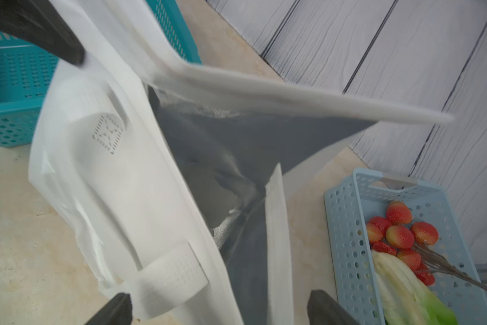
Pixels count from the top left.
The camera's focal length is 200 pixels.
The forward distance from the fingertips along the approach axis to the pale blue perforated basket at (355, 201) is two hundred seven millimetres.
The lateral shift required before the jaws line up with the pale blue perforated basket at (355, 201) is two hundred nineteen millimetres to the right.
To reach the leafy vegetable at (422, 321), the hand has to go right.
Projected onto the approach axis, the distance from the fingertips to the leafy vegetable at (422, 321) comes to one hundred three millimetres.
